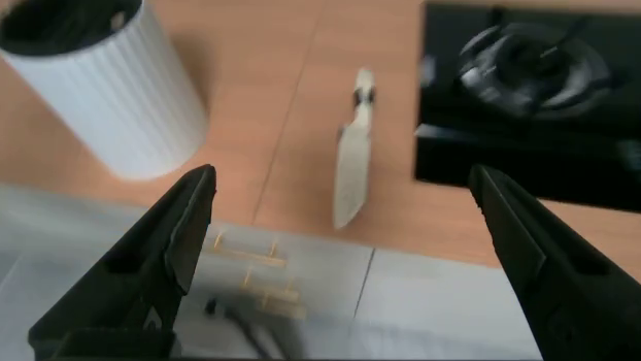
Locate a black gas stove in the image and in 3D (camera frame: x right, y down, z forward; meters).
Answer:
[537,89], at (0.343, -0.144, 0.524)

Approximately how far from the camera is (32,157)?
49.2 cm

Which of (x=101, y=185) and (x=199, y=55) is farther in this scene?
(x=199, y=55)

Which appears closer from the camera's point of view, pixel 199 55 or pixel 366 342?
pixel 199 55

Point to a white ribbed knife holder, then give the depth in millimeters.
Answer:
(98,84), 330 millimeters

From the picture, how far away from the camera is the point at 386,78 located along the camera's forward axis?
1.817 ft

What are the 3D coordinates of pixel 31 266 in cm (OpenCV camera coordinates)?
(-110.6, 33.0, 126.4)

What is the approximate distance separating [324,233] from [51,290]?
4.377 feet

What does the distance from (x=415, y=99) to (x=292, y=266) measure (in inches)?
15.35

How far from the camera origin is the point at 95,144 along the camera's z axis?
1.273ft

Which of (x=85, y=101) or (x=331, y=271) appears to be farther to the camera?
(x=331, y=271)

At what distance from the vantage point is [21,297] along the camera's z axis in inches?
47.97

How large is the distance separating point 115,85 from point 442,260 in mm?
413

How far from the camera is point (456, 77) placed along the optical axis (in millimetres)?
547

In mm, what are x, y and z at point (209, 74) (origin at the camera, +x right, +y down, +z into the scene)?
(-189, -180, 569)

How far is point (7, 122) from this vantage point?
1.743 ft

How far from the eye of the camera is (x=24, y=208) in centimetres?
66.1

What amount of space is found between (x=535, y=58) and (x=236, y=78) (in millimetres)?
500

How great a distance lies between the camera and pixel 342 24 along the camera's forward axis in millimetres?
634
